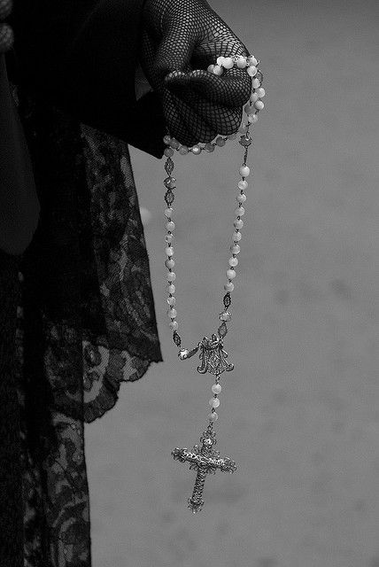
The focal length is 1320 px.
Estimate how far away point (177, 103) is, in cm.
81.7
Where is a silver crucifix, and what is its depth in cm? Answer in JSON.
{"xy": [203, 465], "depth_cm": 103.3}
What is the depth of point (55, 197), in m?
0.912
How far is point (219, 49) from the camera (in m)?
0.827
